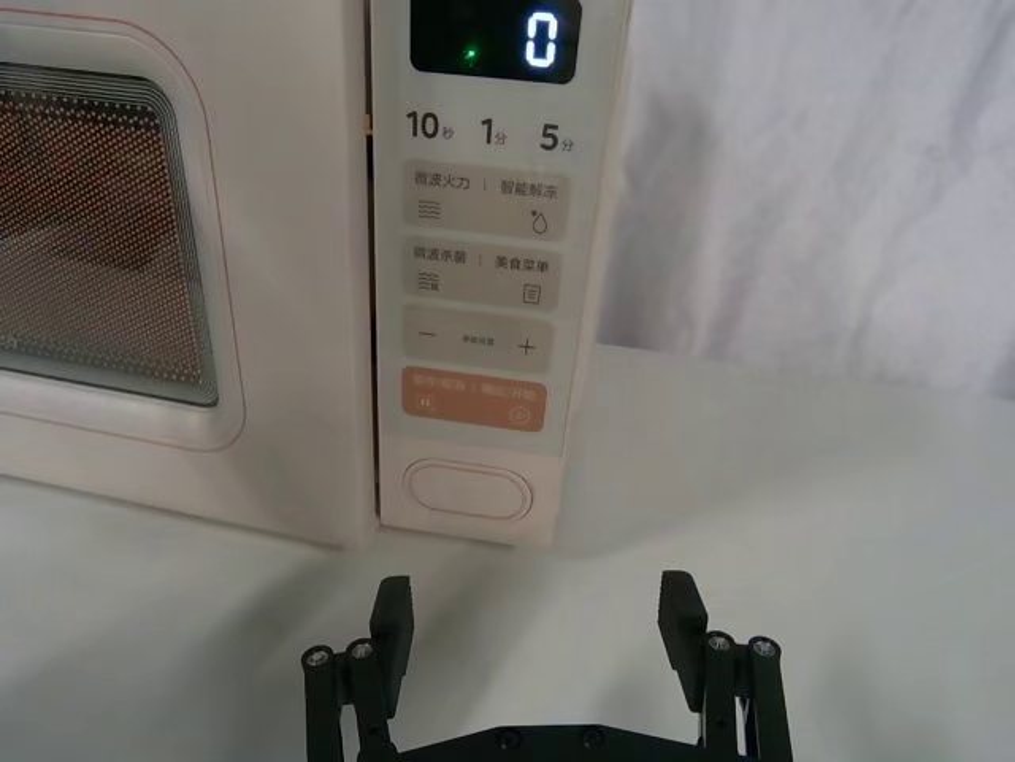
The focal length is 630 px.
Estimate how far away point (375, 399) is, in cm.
26.5
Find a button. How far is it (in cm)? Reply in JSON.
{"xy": [467, 491], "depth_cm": 27.7}
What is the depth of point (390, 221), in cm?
22.4
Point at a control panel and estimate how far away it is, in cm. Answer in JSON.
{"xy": [478, 288], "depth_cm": 23.1}
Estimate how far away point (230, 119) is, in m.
0.217
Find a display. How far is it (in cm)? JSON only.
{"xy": [494, 38], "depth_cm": 19.3}
